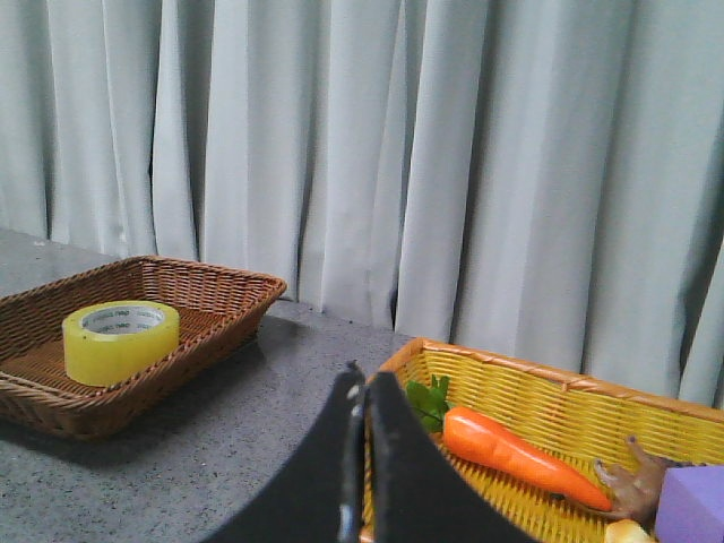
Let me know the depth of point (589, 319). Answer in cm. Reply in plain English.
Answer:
From the look of it, point (589, 319) is 67.2 centimetres from the camera.
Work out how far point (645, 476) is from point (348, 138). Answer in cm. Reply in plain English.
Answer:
A string stretched from point (645, 476) to point (348, 138) would measure 47.9 centimetres.
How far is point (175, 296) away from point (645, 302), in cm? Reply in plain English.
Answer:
From point (175, 296) to point (645, 302) it is 58.6 centimetres.
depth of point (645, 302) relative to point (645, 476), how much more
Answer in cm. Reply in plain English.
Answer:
Compared with point (645, 476), point (645, 302) is farther from the lens by 19.3 centimetres.
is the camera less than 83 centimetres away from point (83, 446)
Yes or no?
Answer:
Yes.
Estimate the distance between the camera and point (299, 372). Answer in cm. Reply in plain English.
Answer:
Along the camera's viewing axis, point (299, 372) is 62.6 centimetres out.
